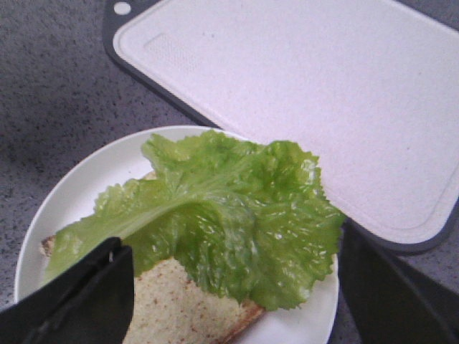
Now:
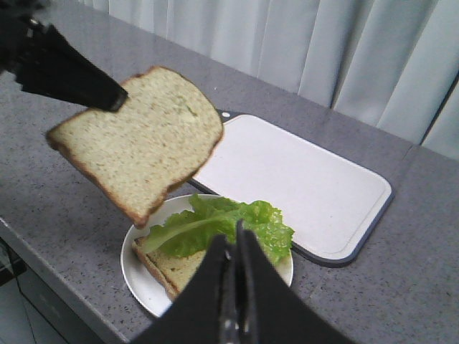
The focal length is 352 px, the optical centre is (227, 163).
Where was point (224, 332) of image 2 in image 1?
on the gripper
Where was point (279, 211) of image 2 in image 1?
[315, 159]
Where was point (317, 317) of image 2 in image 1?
on the gripper
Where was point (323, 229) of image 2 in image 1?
[392, 178]
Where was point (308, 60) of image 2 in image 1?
out of view
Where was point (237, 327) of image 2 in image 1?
on the gripper
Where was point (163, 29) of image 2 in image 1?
out of view
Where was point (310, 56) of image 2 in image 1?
out of view
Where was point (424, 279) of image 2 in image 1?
out of view
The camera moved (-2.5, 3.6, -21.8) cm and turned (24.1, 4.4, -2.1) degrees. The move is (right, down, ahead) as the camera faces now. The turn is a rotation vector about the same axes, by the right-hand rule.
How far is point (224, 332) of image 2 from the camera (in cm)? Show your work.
Same point in image 1: it moves with the camera, so can't triangulate
Estimated depth ≈ 6.7 cm
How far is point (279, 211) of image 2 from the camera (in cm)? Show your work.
Same point in image 1: (315, 159)
Lens distortion: small
With the camera's turn undone = (315, 159) rotated by (-24.1, -4.4, 2.1) degrees = (290, 318)
Shift in y = 318 - 211 = 107 px
Pixels from centre = 318 - 163 = 155 px
Depth = (focal length × move down - pixels from centre × move ahead) / shift = (352 × 3.6 - 155 × (-21.8)) / 107 = (1267.2 - (-3379)) / 107 = 4646.2 / 107 = 43.4 cm
